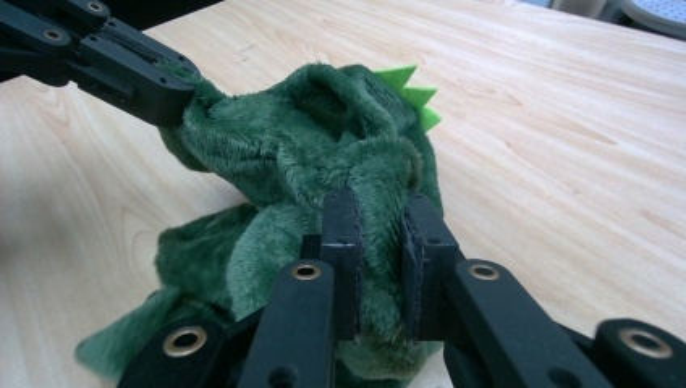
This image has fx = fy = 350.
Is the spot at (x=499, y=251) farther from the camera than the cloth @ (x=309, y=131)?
Yes

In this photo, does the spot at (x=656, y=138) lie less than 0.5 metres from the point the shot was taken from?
Yes

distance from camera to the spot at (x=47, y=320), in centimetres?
19.1 centimetres

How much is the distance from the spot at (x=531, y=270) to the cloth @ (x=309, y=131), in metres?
0.145 metres

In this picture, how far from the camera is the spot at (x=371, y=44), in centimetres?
37.2 centimetres

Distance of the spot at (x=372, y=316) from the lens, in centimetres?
8.1 centimetres

